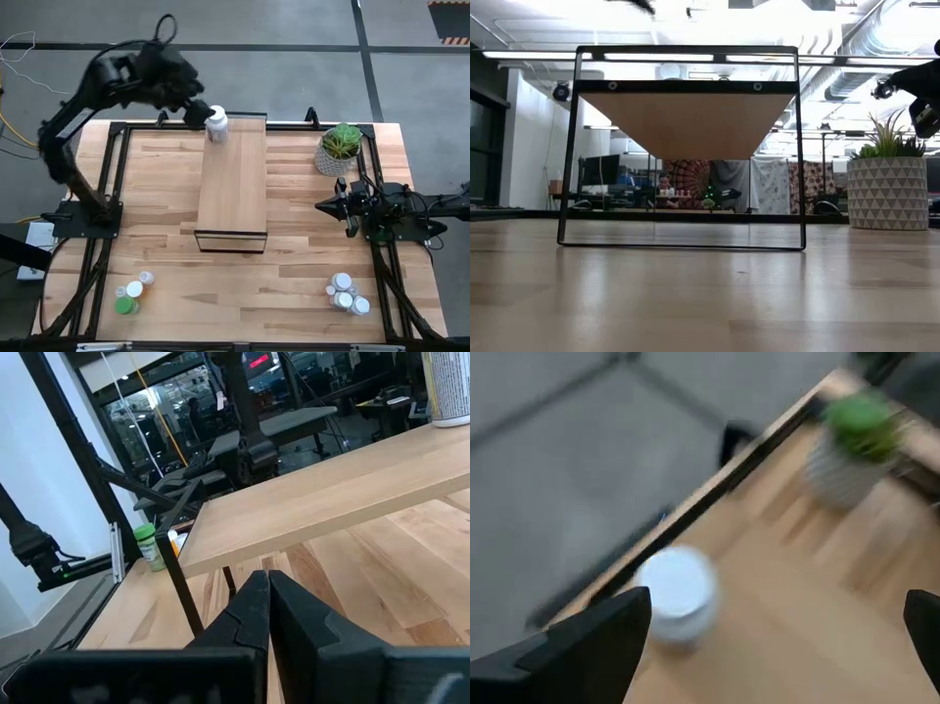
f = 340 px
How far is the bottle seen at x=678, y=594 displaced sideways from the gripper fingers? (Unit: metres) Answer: left 0.061 m
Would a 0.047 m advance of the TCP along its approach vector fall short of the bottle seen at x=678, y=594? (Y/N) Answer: Y
